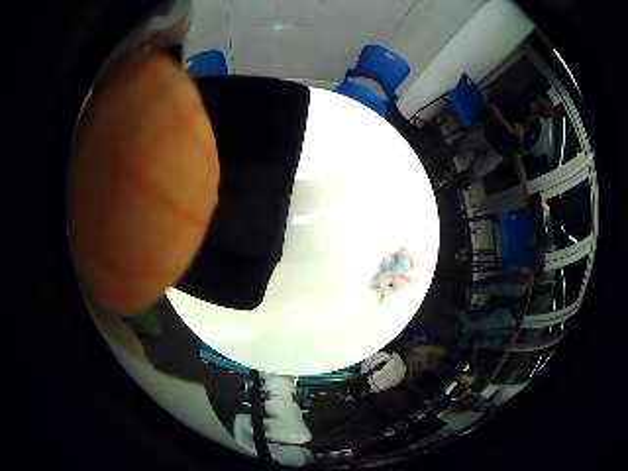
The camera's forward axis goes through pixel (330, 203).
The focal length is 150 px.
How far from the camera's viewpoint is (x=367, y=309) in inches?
14.90

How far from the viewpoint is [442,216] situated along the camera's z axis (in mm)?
1573

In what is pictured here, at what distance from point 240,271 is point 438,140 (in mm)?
2934

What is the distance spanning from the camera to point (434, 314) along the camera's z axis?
1176 millimetres

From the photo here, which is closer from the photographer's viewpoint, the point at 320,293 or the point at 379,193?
the point at 320,293

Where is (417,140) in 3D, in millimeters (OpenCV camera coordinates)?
(1234, -848, 1828)

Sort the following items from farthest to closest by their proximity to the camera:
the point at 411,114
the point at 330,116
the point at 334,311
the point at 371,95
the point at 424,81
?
the point at 411,114
the point at 424,81
the point at 371,95
the point at 330,116
the point at 334,311

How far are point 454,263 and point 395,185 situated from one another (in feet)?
6.139

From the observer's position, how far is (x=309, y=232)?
400mm

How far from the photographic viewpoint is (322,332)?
326 mm

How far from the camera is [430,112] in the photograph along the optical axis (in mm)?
1571

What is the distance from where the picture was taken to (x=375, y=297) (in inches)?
15.56

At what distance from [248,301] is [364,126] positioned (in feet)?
2.103

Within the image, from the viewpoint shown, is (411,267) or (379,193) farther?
(379,193)

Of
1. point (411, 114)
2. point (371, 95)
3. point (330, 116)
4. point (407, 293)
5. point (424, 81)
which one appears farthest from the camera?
point (411, 114)

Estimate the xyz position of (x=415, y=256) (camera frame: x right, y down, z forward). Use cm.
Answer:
(30.8, 21.0, 47.1)

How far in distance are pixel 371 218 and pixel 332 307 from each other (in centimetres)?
29.6

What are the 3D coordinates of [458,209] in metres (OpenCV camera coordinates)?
(1.881, 0.147, 1.722)

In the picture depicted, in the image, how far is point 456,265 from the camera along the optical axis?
1435 millimetres

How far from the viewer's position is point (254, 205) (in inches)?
14.10

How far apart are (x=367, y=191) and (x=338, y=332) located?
462 mm

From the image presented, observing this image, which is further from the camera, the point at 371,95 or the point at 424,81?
the point at 424,81

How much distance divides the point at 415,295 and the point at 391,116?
213.4cm
